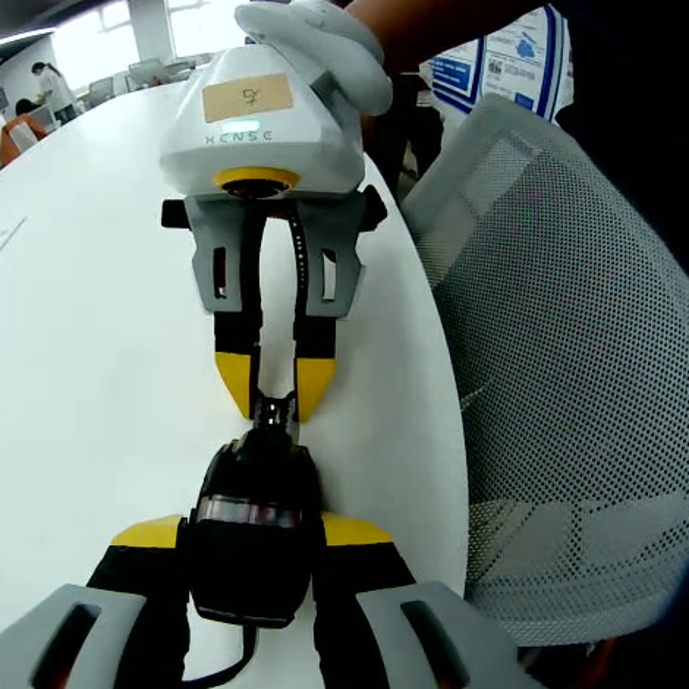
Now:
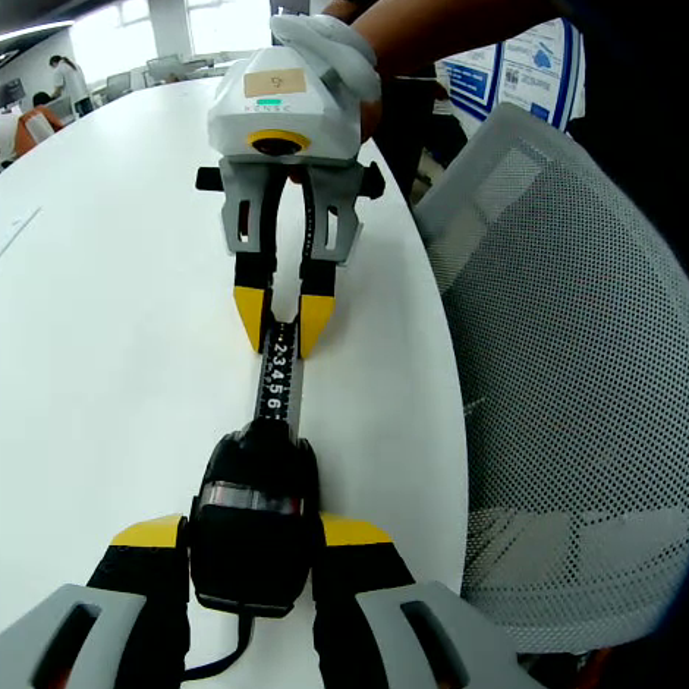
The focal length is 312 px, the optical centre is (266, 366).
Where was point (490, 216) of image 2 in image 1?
[479, 209]
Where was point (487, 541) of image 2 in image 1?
[487, 534]
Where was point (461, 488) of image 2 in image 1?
[461, 487]
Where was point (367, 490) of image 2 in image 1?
[366, 494]
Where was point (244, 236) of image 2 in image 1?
moved
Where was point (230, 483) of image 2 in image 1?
[228, 497]
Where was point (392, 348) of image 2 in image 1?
[385, 348]
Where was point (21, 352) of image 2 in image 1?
[11, 369]
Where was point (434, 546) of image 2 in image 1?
[437, 546]
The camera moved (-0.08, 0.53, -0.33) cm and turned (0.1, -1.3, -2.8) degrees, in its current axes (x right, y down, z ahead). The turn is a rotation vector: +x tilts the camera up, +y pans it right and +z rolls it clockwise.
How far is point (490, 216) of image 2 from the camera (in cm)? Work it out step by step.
Match in image 1: (479, 209)
Lens distortion: too large to triangulate
Estimated depth ≈ 22.2 cm
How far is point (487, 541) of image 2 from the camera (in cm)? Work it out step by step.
Match in image 1: (487, 534)
Lens distortion: too large to triangulate
Estimated depth ≈ 14.9 cm
